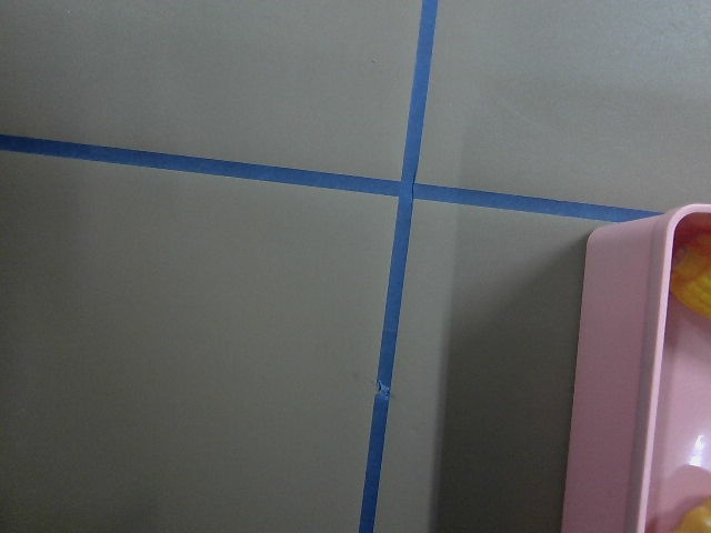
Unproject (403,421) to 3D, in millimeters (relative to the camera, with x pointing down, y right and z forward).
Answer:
(102, 32, 348)

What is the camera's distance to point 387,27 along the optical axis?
33.1 cm

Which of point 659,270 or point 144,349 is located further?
point 144,349

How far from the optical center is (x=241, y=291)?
34.0 centimetres

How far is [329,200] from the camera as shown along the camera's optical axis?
13.28 inches

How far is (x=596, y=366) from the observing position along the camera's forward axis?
1.023ft

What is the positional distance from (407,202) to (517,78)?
0.107m

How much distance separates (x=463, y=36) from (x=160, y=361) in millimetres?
290

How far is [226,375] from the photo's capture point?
1.127 ft

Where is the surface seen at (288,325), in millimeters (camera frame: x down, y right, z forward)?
(37, -45, 342)

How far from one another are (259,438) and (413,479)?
10.8cm

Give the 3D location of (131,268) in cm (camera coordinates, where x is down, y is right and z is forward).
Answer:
(-0.1, -14.7, 33.8)

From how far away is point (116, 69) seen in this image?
1.081 ft

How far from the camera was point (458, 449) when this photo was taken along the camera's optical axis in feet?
1.146

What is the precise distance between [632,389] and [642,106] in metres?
0.189

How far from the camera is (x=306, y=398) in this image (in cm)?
34.5

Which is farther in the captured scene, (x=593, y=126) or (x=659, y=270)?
(x=593, y=126)

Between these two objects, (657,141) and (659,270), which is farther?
(657,141)

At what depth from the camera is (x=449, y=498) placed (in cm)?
35.1

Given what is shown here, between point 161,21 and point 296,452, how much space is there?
294 millimetres

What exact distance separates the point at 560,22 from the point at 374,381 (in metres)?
0.263
